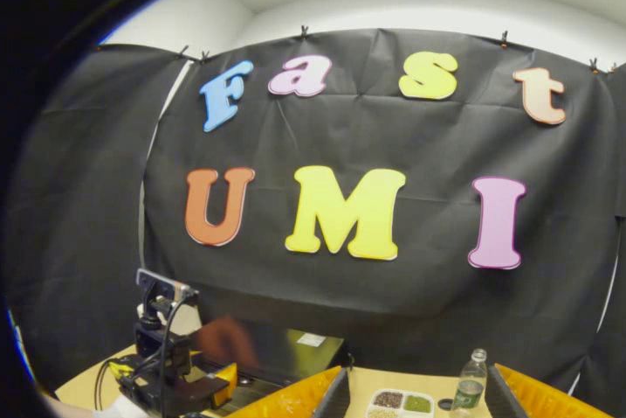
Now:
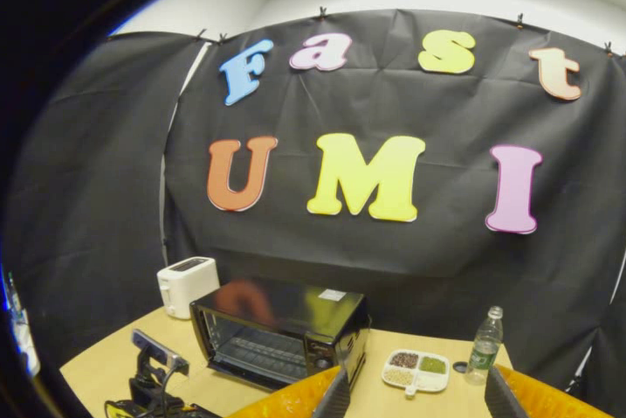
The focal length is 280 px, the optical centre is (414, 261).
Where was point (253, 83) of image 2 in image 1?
[232, 108]
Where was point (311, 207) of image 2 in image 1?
[289, 244]
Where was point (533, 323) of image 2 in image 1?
[520, 356]
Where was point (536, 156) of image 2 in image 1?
[519, 188]
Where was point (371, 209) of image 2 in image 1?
[350, 247]
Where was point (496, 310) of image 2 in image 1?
[479, 353]
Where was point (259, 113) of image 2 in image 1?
[237, 141]
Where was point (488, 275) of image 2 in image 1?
[472, 312]
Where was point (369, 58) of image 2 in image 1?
[349, 83]
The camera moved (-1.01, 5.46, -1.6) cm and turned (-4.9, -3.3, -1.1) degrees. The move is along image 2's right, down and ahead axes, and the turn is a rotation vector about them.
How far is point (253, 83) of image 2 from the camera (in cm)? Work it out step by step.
Match in image 1: (232, 108)
Lens distortion: too large to triangulate
Depth by eye ≈ 66.1 cm
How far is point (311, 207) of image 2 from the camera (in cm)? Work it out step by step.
Match in image 1: (289, 244)
Lens distortion: too large to triangulate
Depth by eye ≈ 80.8 cm
